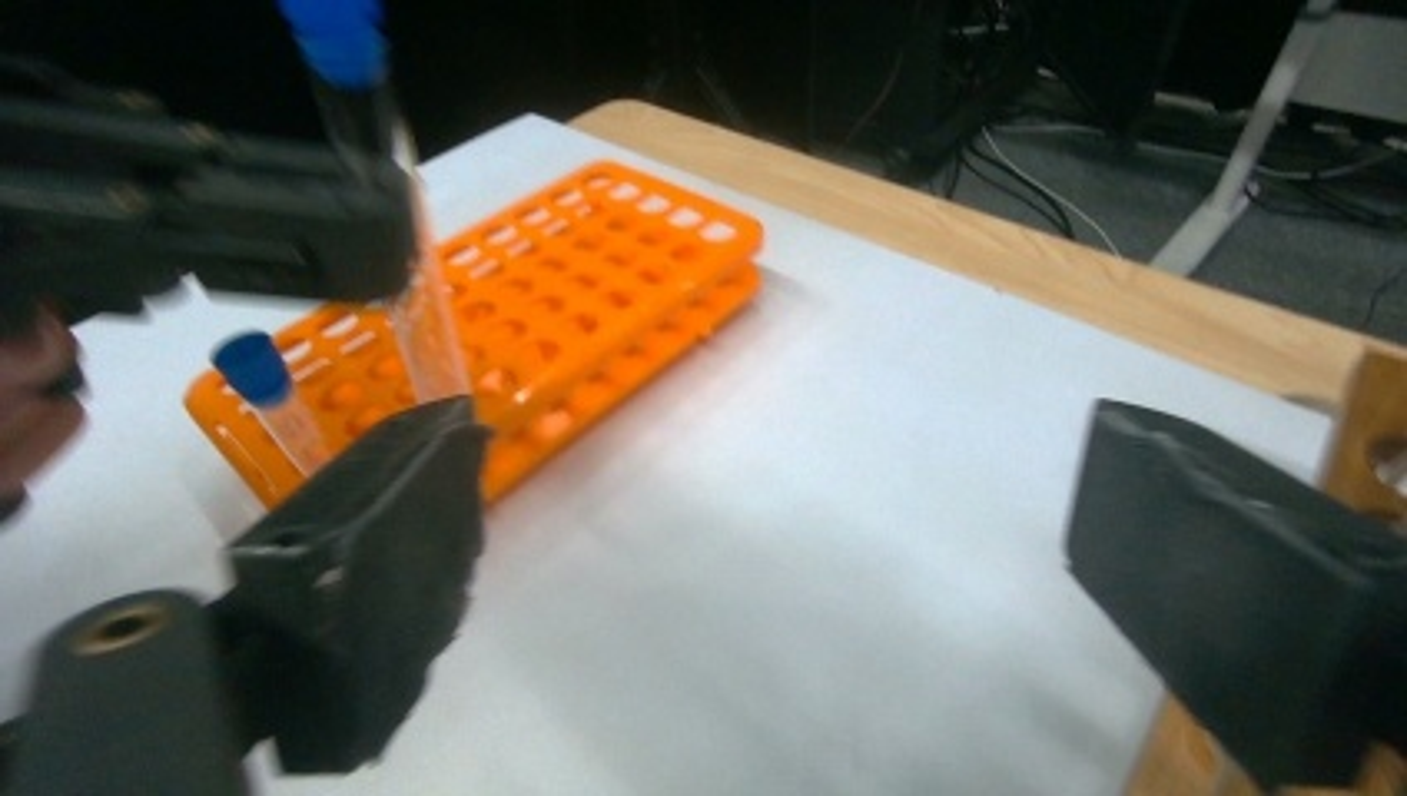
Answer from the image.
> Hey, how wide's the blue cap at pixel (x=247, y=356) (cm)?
around 2.1 cm
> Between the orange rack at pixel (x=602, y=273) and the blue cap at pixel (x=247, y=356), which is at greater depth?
the orange rack
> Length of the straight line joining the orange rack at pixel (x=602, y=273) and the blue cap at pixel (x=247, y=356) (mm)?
around 161 mm
